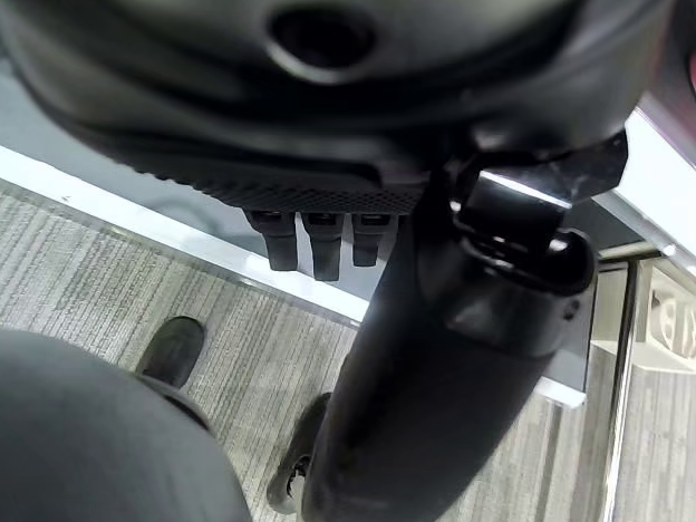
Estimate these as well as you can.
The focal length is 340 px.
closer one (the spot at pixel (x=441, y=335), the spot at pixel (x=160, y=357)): the spot at pixel (x=441, y=335)
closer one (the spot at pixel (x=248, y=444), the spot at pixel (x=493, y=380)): the spot at pixel (x=493, y=380)
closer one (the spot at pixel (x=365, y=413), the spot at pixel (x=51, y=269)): the spot at pixel (x=365, y=413)
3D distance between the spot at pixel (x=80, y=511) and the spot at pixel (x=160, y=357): 44.1 cm
